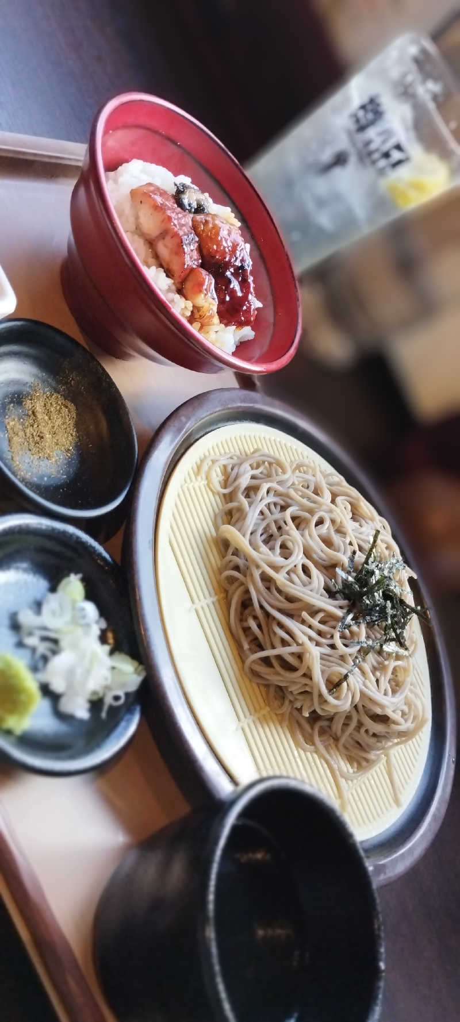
(1) I'm curious how long the rim of red bowl at pixel (141, 268) is. Measure in centimetres. Roughly is fine.
Solution: Approximately 12 centimeters.
(2) From this photo, how wide is the red lacquer bowl at pixel (126, 279) in centimetres? Roughly is fine.
Solution: Approximately 12 centimeters.
(3) Work out whether the lemon wedge in glass at pixel (418, 181) or the red lacquer bowl at pixel (126, 279) is the more distant one.
Solution: The lemon wedge in glass is more distant.
(4) Estimate the actual length of the soba noodle. Measure in centimetres. Roughly is fine.
Solution: Roughly 15 centimeters at its longest.
(5) Depth estimate for the soba noodle, please. Measure in centimetres. Roughly is fine.
Solution: 41 centimeters or so.
